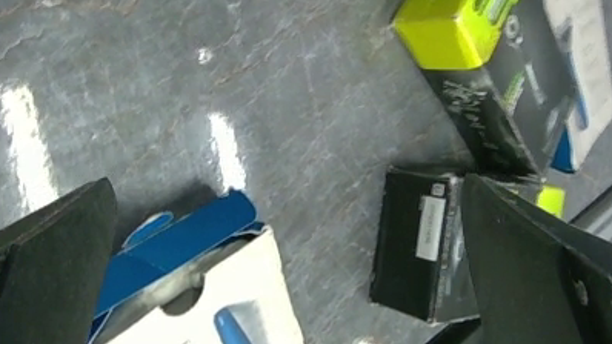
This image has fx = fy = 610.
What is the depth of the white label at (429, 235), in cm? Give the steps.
Physical size ≈ 3.9 cm
Endpoints: (427, 258), (434, 199)
Size in pixels = √((434 - 427)² + (258 - 199)²) = 59 px
Distance = focal length × physical size / size in pixels = 610 × 3.9 / 59 = 40.3 cm
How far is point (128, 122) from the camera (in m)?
0.287
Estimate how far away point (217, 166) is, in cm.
32.5
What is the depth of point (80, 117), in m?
0.271
